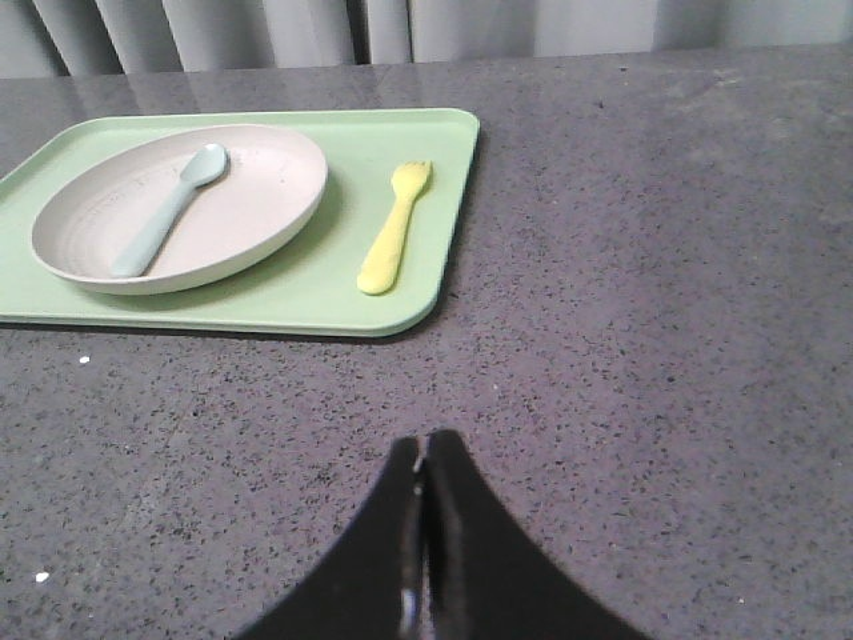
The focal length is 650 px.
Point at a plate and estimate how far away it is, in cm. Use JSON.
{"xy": [241, 219], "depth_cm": 46.1}
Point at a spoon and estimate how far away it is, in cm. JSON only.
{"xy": [208, 163], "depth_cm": 50.9}
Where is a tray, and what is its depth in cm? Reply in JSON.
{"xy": [297, 292], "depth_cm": 39.5}
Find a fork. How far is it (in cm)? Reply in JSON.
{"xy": [380, 266], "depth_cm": 39.6}
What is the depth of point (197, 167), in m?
0.506
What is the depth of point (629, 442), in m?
0.290
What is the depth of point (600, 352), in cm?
33.2
